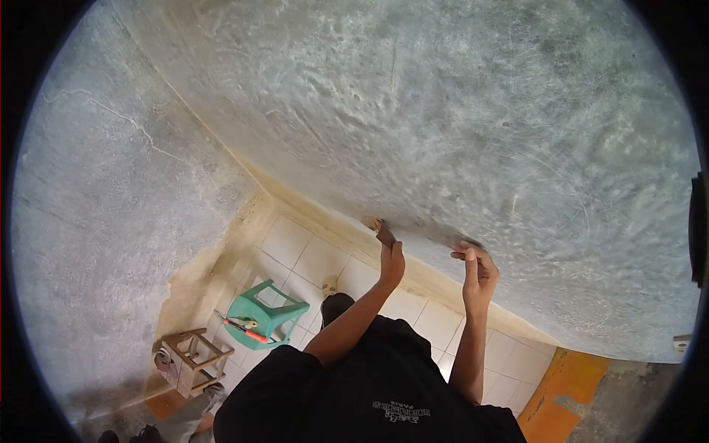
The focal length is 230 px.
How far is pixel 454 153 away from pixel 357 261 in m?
1.364

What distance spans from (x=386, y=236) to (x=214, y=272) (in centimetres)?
131.2

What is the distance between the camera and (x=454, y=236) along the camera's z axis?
0.383m

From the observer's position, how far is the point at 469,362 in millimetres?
350

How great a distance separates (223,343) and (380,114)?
192.2 centimetres

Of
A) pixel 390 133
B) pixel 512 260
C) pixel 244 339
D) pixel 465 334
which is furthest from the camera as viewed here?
pixel 244 339

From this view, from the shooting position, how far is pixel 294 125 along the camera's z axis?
33.7cm

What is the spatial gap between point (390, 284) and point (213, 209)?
3.314 feet

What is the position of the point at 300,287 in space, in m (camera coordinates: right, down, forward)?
(-0.407, 0.393, 1.491)

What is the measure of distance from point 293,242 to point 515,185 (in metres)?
1.494

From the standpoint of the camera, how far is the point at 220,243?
1.205 meters

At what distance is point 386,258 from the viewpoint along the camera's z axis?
1.761 feet

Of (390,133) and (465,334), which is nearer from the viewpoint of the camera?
(390,133)

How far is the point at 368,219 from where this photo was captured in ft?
2.008

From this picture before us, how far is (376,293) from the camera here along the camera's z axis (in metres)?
0.494

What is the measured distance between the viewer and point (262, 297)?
1440 millimetres

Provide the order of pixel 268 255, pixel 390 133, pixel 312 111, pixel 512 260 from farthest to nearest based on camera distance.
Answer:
pixel 268 255 > pixel 512 260 > pixel 312 111 > pixel 390 133

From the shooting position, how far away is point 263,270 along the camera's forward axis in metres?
1.538

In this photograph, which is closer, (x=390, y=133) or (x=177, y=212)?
(x=390, y=133)

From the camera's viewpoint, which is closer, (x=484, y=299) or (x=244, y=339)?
(x=484, y=299)

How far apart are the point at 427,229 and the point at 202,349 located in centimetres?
195.9

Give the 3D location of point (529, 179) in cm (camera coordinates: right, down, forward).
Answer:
(15.5, -4.6, 16.2)

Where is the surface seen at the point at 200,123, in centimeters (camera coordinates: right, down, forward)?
(-61.9, -41.4, 64.8)
